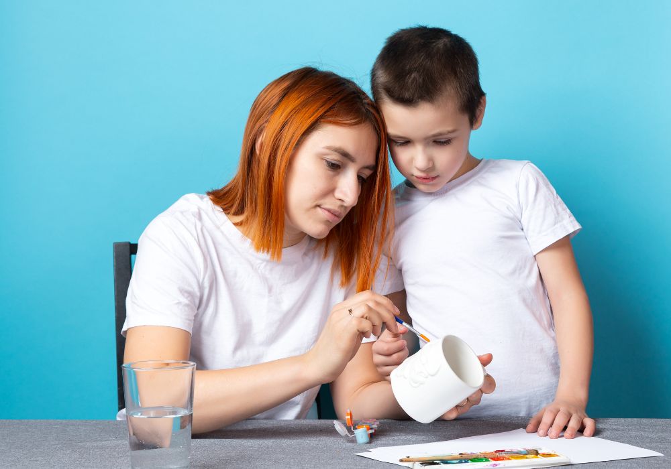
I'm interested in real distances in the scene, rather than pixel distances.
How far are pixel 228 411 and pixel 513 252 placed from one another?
671 millimetres

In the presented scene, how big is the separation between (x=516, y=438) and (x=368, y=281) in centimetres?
48

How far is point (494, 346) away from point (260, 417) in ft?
1.63

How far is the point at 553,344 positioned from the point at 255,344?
2.01ft

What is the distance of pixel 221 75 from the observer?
5.84 ft

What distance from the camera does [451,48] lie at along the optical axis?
1.31 meters

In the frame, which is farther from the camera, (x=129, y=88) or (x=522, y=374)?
(x=129, y=88)

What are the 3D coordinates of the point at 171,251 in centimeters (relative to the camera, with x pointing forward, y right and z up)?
(120, -30, -3)

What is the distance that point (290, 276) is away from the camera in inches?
52.9

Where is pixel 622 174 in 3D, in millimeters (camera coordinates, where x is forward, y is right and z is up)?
(1707, 756, 158)

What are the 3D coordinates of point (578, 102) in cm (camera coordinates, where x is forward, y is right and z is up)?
(172, 64, 35)

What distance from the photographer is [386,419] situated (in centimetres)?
117

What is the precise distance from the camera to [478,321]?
4.35 ft

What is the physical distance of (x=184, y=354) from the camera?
112cm

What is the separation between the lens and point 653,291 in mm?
1694

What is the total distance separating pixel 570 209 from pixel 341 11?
820mm

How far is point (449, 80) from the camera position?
4.18 feet

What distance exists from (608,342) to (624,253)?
0.78 ft

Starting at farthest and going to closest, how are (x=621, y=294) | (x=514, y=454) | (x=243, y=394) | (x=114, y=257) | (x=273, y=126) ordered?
(x=621, y=294) → (x=114, y=257) → (x=273, y=126) → (x=243, y=394) → (x=514, y=454)

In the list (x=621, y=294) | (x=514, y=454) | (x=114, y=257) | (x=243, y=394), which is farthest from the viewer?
(x=621, y=294)

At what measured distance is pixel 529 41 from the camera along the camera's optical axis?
1720 millimetres

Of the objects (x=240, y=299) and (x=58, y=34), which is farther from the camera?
(x=58, y=34)
